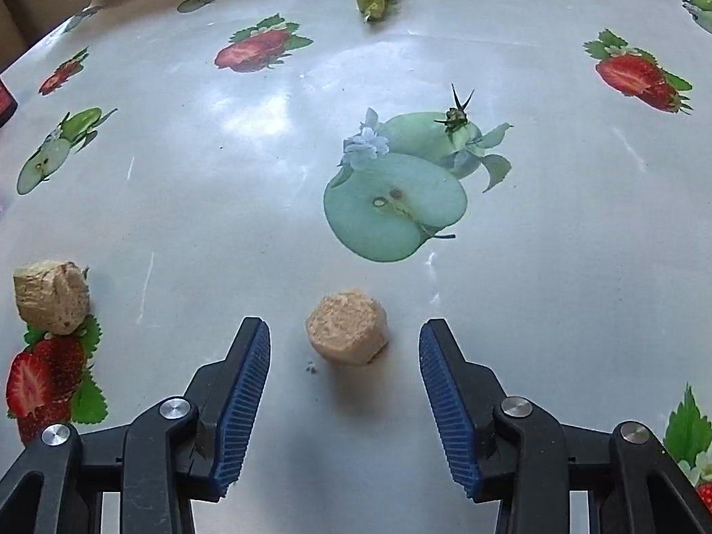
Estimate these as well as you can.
nearest pick (the green fruit at [385, 209], the tan chunk at [347, 324]): The tan chunk.
width (the tan chunk at [347, 324]): 25 mm.
